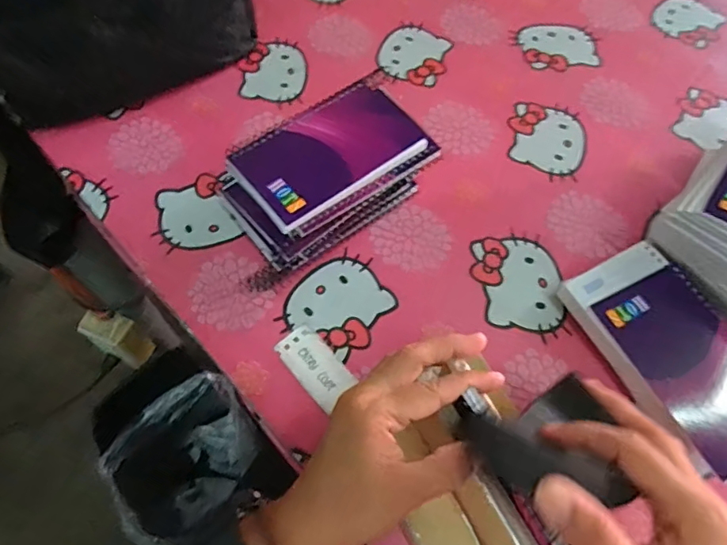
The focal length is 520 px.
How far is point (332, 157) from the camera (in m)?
0.388
